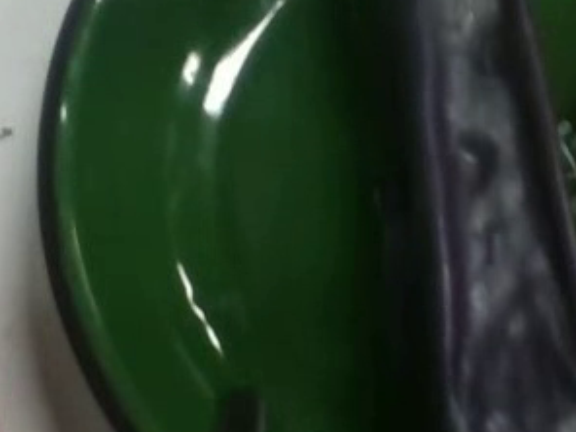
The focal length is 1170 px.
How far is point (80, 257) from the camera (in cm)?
24.1
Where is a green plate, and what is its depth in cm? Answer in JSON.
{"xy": [216, 139], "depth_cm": 28.0}
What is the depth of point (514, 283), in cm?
23.2
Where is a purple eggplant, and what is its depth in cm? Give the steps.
Location: (499, 285)
Edge pixels: (409, 174), (555, 148)
Size in the image = √((555 − 409)² + (174 − 148)²) = 148 px
Physical size ≈ 3.0 cm
Distance = focal length × physical size ÷ size in the image = 1170 × 3.0 ÷ 148 = 23.7 cm
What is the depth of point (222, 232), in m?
0.27
